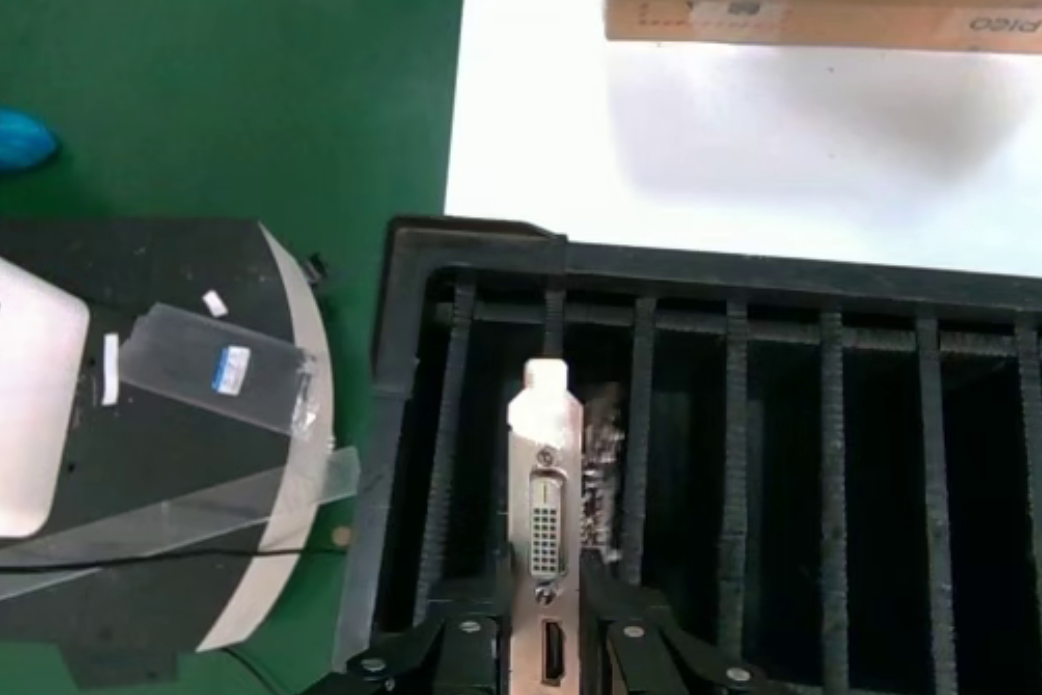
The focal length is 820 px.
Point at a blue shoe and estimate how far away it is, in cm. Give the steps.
Position in the image: (19, 146)
Edges: (9, 171), (29, 116)
Apparent size = sqrt((29 - 9)^2 + (171 - 116)^2) = 59 px
Real size: about 9.5 cm
Depth = focal length * real size / apparent size = 820 * 9.5 / 59 = 132.0 cm
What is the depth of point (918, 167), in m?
0.499
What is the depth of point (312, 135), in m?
1.318
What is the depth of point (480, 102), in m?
0.538
